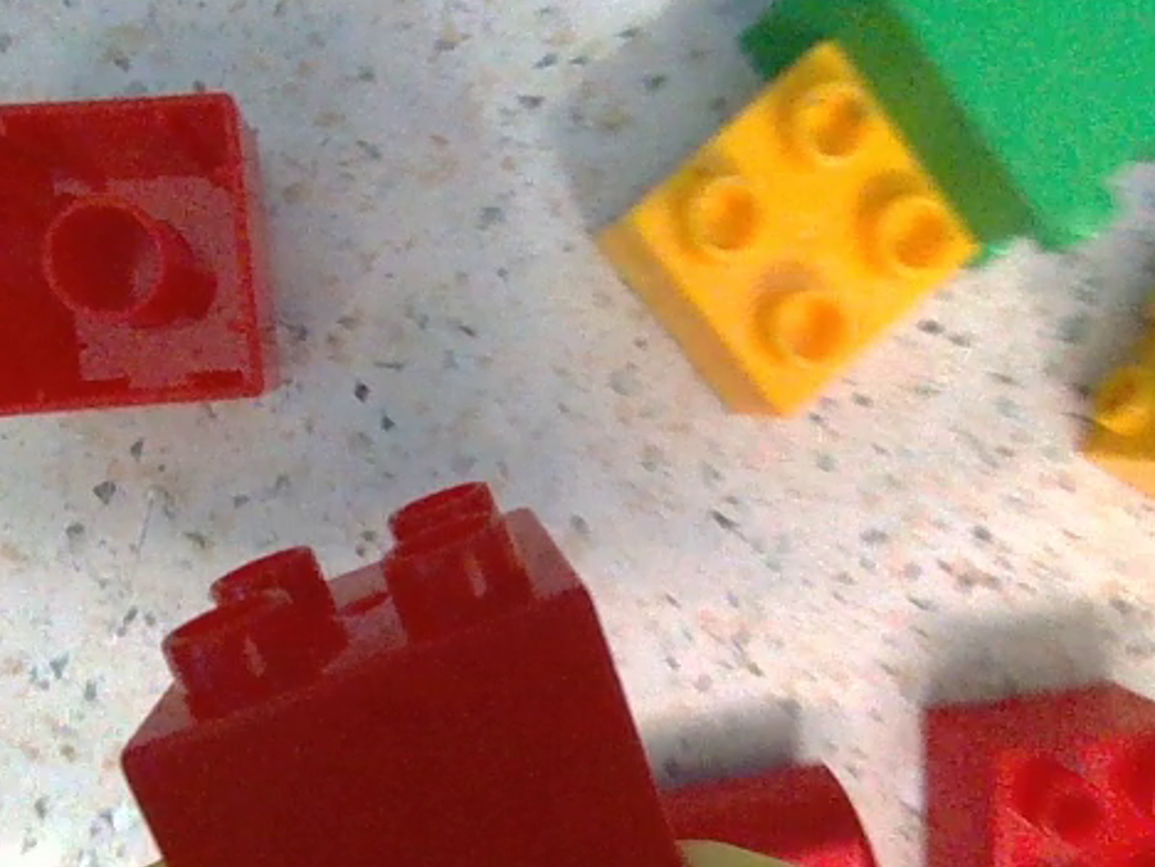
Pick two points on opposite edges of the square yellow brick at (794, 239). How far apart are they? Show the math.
Physical size: about 3.0 cm
Opposite edges: (711, 144), (877, 333)
Size in pixels = sqrt((877 - 711)^2 + (333 - 144)^2) = 252 px
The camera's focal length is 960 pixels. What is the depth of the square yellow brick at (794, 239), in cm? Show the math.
Distance from the camera = focal length * physical size / size in pixels = 960 * 3.0 / 252 = 11.4 cm
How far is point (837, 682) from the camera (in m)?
0.14
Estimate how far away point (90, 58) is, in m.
0.12
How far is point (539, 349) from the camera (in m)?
0.13
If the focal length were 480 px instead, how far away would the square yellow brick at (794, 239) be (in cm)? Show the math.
Distance from the camera = focal length * physical size / size in pixels = 480 * 3.0 / 252 = 5.7 cm
